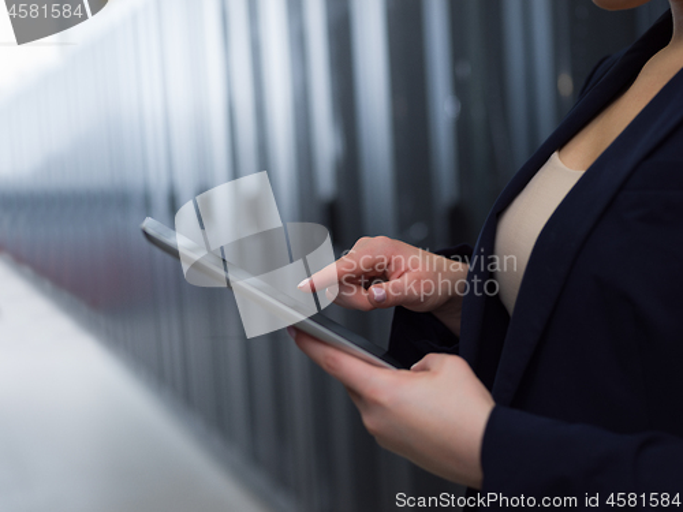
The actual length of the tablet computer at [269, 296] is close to 9.1 inches.
